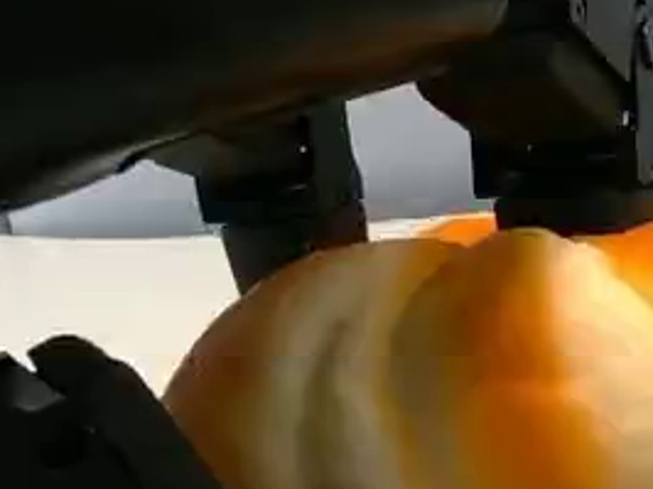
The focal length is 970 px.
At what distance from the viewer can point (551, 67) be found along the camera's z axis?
0.123 metres

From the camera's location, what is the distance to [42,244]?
50.0cm

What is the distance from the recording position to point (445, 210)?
0.507 metres

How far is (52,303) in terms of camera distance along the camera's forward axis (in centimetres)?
43.8
